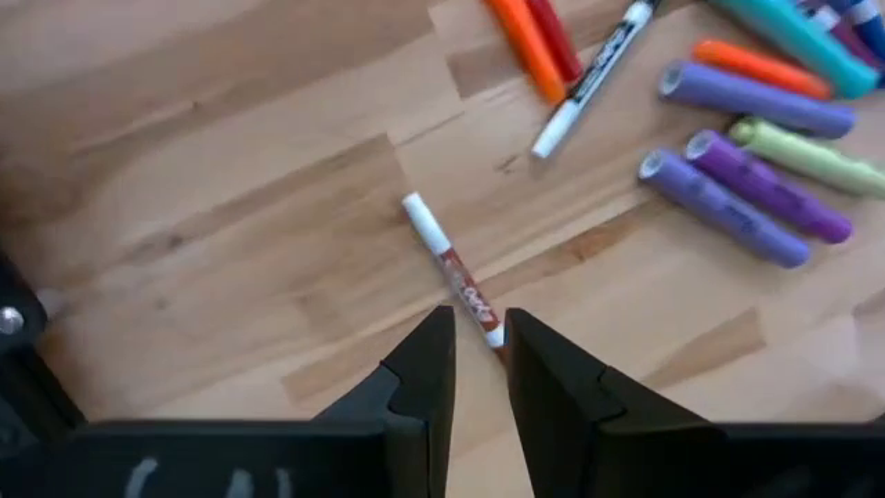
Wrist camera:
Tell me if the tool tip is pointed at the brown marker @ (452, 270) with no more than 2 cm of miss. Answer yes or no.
No

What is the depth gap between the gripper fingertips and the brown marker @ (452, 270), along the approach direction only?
11.3 cm

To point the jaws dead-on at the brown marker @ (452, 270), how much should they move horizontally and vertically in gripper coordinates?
Left 0.7 cm, down 3.0 cm

